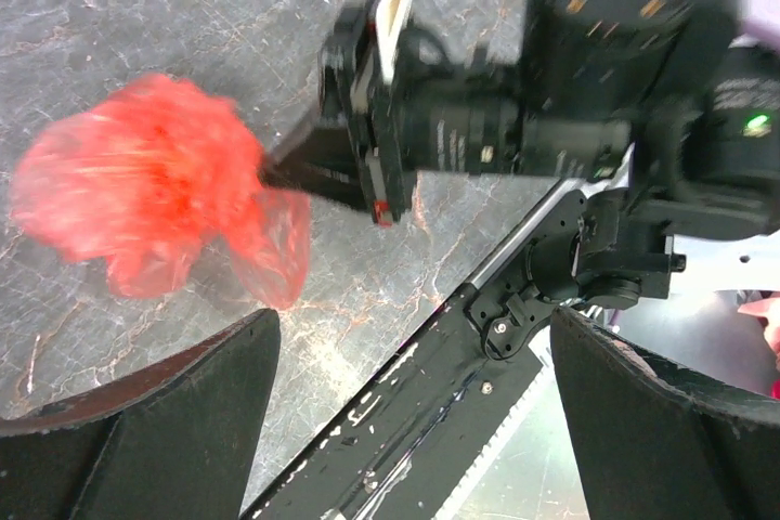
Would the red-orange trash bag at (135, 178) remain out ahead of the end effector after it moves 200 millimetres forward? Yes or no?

No

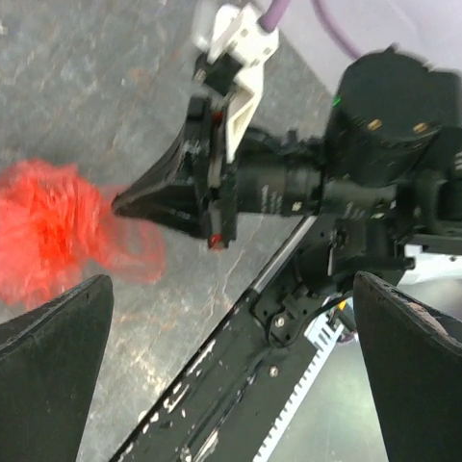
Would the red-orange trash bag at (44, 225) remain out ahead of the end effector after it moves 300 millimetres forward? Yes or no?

No

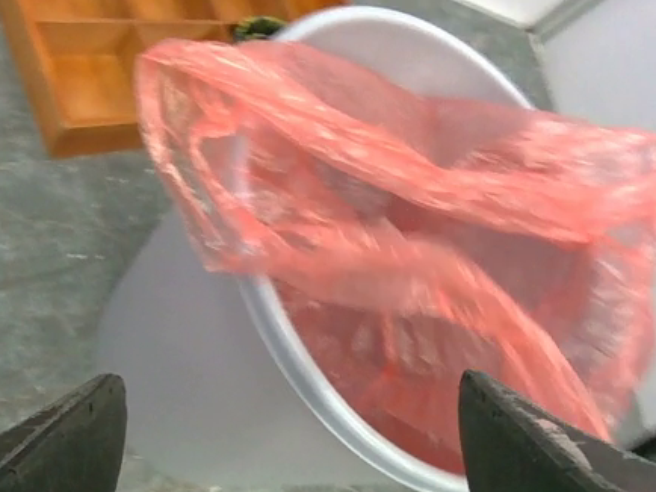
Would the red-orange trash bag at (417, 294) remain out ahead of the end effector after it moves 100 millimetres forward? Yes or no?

No

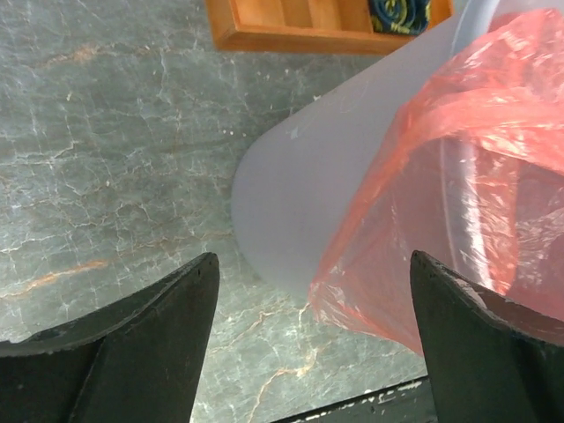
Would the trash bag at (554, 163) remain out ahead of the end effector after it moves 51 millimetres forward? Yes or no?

No

